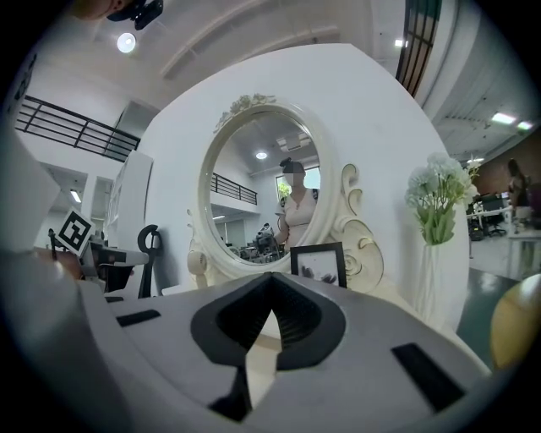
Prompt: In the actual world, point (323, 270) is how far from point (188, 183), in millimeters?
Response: 706mm

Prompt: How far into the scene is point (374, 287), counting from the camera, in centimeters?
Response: 21.8cm

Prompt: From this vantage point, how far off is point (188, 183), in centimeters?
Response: 59.6cm

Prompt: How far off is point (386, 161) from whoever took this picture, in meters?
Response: 0.259m

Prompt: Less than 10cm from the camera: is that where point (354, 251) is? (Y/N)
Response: N

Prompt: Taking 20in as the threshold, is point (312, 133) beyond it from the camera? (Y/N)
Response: N

